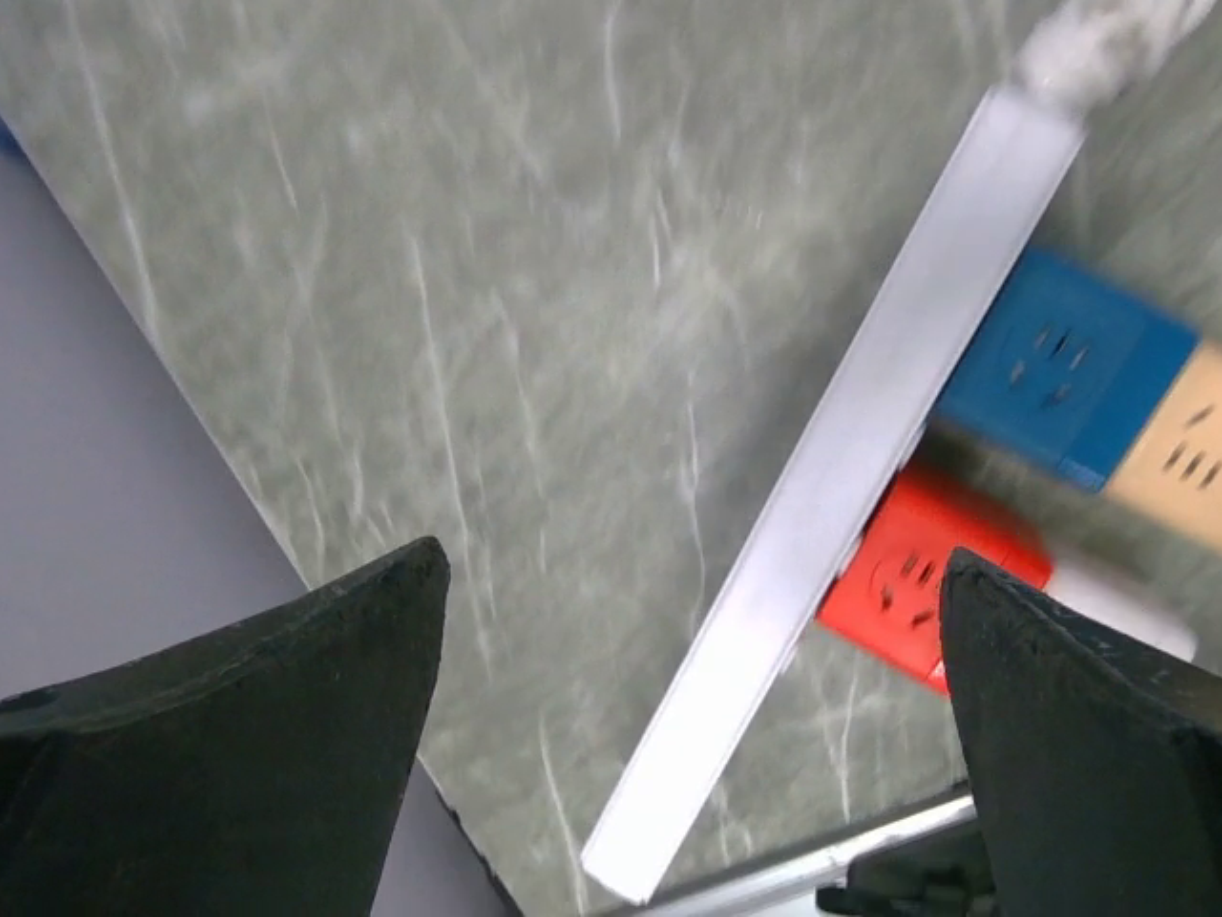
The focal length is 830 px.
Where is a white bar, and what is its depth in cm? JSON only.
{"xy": [1018, 144], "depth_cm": 22.6}
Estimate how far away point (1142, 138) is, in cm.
29.3
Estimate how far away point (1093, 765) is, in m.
0.086
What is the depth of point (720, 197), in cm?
31.6
